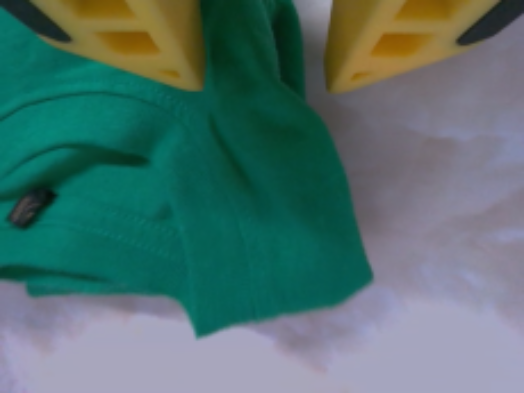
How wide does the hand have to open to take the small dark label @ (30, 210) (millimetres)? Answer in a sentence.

For the small dark label @ (30, 210), the width is 10 millimetres.

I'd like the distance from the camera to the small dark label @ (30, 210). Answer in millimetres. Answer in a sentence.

The distance from the camera to the small dark label @ (30, 210) comes out to 123 millimetres.

